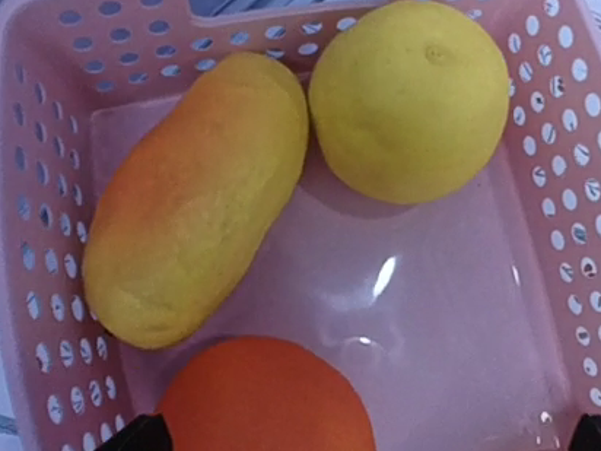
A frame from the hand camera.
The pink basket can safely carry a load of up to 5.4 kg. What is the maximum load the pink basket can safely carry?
5.4 kg
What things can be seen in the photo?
Pink basket, oblong yellow-orange fruit, round yellow fruit, round orange-red object
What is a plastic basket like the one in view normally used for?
Holding or storing small items
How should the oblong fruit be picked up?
Grip gently around its middle, without squeezing hard
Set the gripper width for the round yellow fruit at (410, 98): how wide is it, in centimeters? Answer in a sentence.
That'd be about 7.2 cm.
